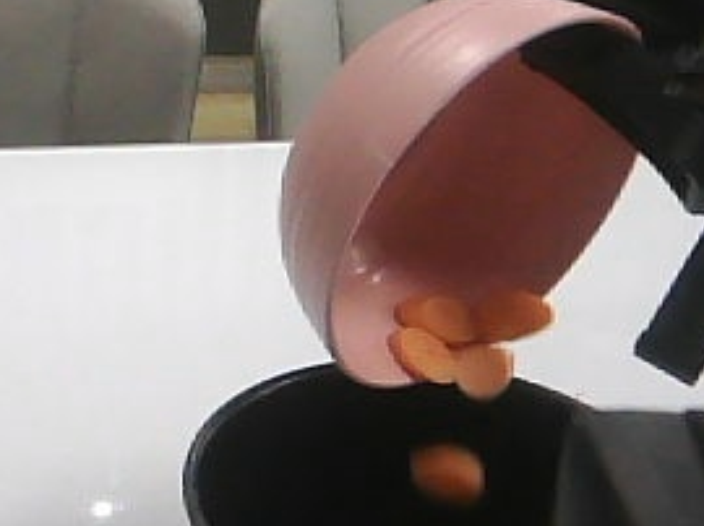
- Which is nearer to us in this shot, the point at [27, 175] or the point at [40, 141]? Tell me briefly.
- Closer: the point at [27, 175]
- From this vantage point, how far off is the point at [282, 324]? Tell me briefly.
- Maybe 71.7 centimeters.
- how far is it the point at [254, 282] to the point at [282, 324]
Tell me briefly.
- approx 5.4 centimeters
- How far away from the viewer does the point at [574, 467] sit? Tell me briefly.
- 10.7 centimeters or so.
